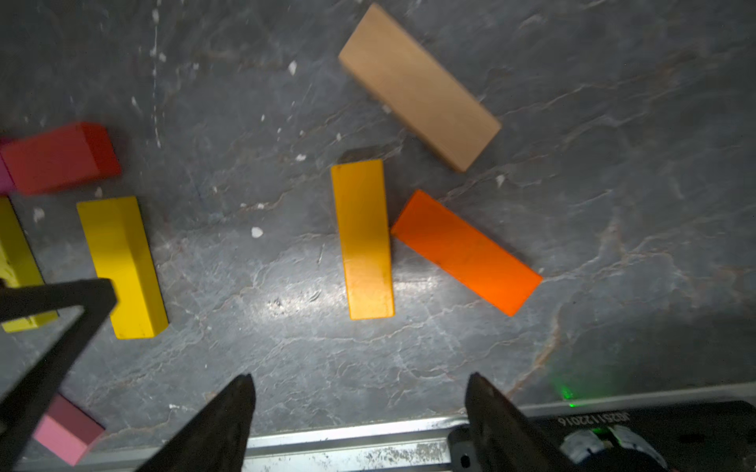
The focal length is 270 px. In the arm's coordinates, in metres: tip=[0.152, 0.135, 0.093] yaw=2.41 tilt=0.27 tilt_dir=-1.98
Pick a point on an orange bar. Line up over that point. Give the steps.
Orange bar: pixel (466, 251)
Where the gripper would land: (380, 297)
Error right in the image ≈ 0.050 m
Error up in the image ≈ 0.029 m
Image right, in the arm's axes = (cos(yaw), sin(yaw)) = (cos(2.41), sin(2.41)) = (-0.744, 0.668)
Image up, in the arm's axes = (-sin(yaw), cos(yaw)) = (-0.668, -0.744)
Move = error right · image right + error up · image up = 0.050 · (-0.744, 0.668) + 0.029 · (-0.668, -0.744) = (-0.057, 0.012) m
Target = tip + move = (0.152, 0.135) + (-0.057, 0.012) = (0.095, 0.147) m
Distance to move = √((-0.057)² + 0.012²) = 0.058 m
Lined up already (within 0.02 m)? 0.058 ≥ 0.02, so no
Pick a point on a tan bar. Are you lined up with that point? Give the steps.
Tan bar: pixel (417, 85)
Where the gripper would land: (380, 297)
Error right in the image ≈ 0.019 m
Error up in the image ≈ 0.114 m
Image right, in the arm's axes = (cos(yaw), sin(yaw)) = (cos(2.41), sin(2.41)) = (-0.744, 0.668)
Image up, in the arm's axes = (-sin(yaw), cos(yaw)) = (-0.668, -0.744)
Move = error right · image right + error up · image up = 0.019 · (-0.744, 0.668) + 0.114 · (-0.668, -0.744) = (-0.090, -0.072) m
Target = tip + move = (0.152, 0.135) + (-0.090, -0.072) = (0.062, 0.063) m
Distance to move = √((-0.090)² + (-0.072)²) = 0.115 m
Lined up (within 0.02 m)? 0.115 ≥ 0.02, so no
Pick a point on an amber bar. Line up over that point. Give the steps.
Amber bar: pixel (364, 241)
Where the gripper would land: (380, 297)
Error right in the image ≈ -0.009 m
Error up in the image ≈ 0.035 m
Image right, in the arm's axes = (cos(yaw), sin(yaw)) = (cos(2.41), sin(2.41)) = (-0.744, 0.668)
Image up, in the arm's axes = (-sin(yaw), cos(yaw)) = (-0.668, -0.744)
Move = error right · image right + error up · image up = -0.009 · (-0.744, 0.668) + 0.035 · (-0.668, -0.744) = (-0.017, -0.032) m
Target = tip + move = (0.152, 0.135) + (-0.017, -0.032) = (0.135, 0.103) m
Distance to move = √((-0.017)² + (-0.032)²) = 0.036 m
Lined up already (within 0.02 m)? 0.036 ≥ 0.02, so no
